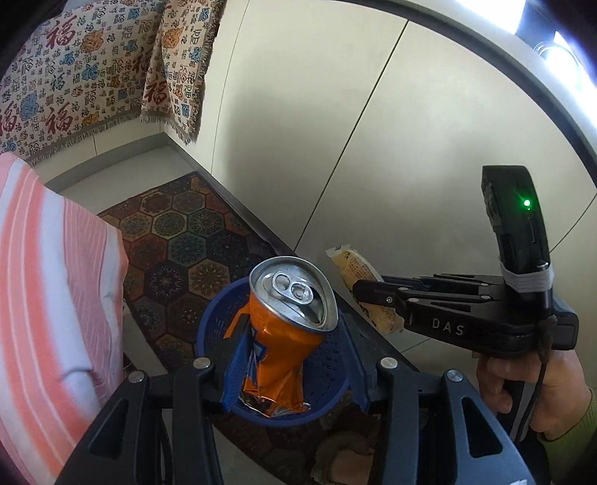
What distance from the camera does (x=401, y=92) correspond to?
25.8cm

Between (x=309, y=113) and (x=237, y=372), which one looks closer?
(x=237, y=372)

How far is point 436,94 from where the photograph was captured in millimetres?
224

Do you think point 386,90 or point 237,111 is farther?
point 237,111

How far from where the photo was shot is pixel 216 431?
1.248 feet

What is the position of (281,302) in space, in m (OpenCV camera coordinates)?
(-0.006, 0.020, 0.101)

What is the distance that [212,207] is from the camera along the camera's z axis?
762mm

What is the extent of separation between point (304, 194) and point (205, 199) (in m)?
0.447

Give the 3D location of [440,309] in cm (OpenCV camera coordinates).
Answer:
(7.1, 2.6, 9.4)

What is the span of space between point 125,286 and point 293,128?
0.576 meters

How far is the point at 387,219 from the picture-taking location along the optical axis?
1.296 ft

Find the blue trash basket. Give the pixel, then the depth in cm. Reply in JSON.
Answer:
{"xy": [209, 328], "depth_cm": 30.7}

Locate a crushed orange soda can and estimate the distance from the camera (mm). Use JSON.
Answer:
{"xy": [287, 321], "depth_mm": 95}

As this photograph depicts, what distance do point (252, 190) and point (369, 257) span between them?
1.202 feet

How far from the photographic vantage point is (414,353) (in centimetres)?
49.9

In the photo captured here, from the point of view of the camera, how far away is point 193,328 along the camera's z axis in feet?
1.659

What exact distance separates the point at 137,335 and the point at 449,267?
690 mm

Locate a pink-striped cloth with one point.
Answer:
(44, 299)

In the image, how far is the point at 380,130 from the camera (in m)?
0.318

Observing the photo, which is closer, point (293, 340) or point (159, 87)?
point (293, 340)
